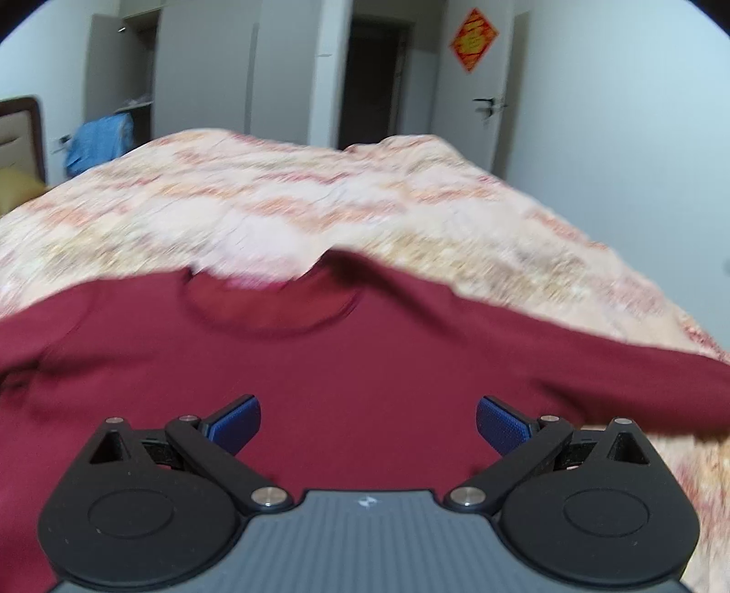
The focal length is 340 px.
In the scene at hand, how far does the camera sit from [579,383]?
0.683 feet

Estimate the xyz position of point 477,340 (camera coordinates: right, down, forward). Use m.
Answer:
(0.083, 0.019, 0.253)

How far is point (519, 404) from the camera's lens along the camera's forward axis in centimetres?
20.3

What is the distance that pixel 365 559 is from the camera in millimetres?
47

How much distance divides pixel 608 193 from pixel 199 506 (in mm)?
2001

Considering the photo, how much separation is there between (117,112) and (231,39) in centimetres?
113.0

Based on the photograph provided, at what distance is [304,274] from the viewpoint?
0.332 meters

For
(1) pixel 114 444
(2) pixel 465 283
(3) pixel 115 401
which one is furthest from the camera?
(2) pixel 465 283

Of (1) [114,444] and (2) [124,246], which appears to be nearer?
(1) [114,444]

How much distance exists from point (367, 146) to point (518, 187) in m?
1.367

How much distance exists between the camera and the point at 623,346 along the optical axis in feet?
0.818

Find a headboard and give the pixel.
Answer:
(21, 132)

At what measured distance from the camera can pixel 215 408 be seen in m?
0.186

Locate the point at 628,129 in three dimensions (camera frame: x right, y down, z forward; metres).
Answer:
(1.311, -0.945, 1.140)

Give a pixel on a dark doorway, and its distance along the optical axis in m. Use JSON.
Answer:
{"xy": [374, 77], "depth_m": 3.403}

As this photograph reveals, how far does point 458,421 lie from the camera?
7.44 inches

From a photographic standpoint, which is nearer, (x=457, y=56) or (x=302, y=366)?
(x=302, y=366)

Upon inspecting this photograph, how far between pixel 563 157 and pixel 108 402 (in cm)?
228.4

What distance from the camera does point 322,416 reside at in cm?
19.3

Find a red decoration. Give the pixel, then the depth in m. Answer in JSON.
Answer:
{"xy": [475, 41], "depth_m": 1.700}
